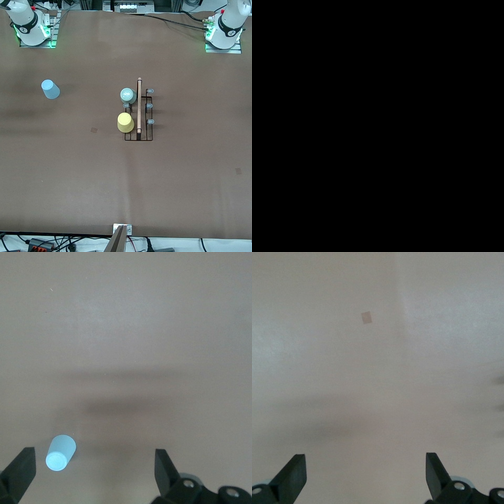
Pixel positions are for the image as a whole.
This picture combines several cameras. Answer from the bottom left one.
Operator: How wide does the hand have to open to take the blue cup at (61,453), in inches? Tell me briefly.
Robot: The blue cup at (61,453) is roughly 2.6 in across.
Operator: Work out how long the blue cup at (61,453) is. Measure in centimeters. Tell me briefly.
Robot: The length of the blue cup at (61,453) is about 10.4 cm.
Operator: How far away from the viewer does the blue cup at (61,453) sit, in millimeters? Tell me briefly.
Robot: The range from the camera to the blue cup at (61,453) is 530 mm.
